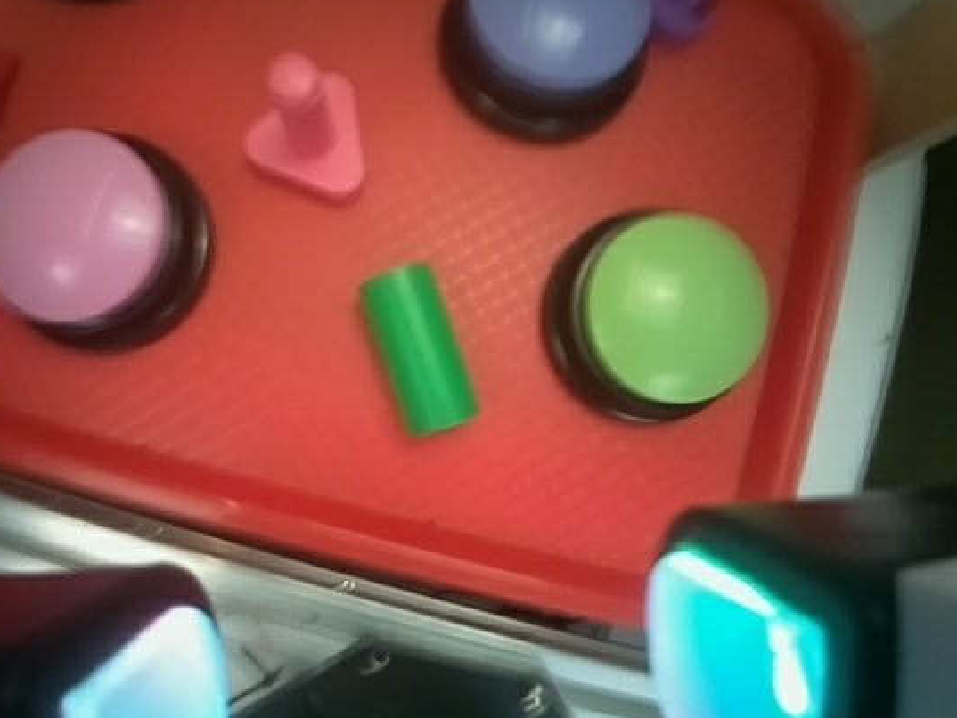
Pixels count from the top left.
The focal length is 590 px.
Q: For a viewer looking at a mirror reflection of this photo, which item sits on the right-hand side, the cylinder at pixel (412, 328) or the green button at pixel (674, 291)?
A: the cylinder
Q: Loading items starting from the right side of the image, is the cylinder at pixel (412, 328) loaded before or after the green button at pixel (674, 291)?
A: after
